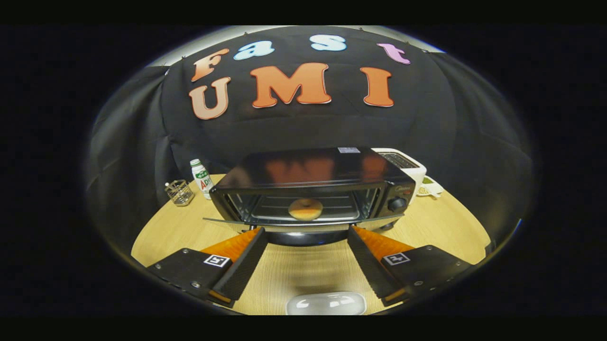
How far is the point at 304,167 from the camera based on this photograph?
11.95 inches

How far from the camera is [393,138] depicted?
2.348 feet

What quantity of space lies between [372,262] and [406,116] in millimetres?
858

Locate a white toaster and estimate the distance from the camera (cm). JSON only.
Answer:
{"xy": [409, 164], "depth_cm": 38.5}

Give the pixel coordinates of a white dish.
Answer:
(326, 303)

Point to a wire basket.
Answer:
[179,192]

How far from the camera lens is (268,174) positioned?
28.1 cm

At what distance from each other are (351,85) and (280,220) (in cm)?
71.8

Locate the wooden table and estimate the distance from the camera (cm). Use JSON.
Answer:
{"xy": [303, 274], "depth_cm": 26.0}

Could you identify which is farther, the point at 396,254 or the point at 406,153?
the point at 406,153

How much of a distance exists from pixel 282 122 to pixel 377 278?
775mm

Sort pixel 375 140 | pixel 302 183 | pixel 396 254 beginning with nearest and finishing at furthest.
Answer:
pixel 396 254 < pixel 302 183 < pixel 375 140

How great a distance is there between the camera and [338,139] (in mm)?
748

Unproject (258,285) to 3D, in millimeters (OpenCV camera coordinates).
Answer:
(-100, 255, 228)

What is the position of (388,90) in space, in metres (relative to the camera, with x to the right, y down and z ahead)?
(0.409, -0.501, 0.578)

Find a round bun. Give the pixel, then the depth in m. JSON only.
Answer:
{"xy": [305, 209], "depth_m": 0.327}

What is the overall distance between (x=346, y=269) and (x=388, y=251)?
0.794 ft

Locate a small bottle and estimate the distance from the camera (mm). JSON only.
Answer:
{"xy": [201, 178], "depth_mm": 462}

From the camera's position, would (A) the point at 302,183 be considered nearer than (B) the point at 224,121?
Yes

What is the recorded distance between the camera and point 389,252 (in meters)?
0.09

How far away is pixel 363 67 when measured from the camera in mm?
525

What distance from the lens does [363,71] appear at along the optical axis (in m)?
0.54

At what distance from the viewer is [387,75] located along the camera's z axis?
53.1cm
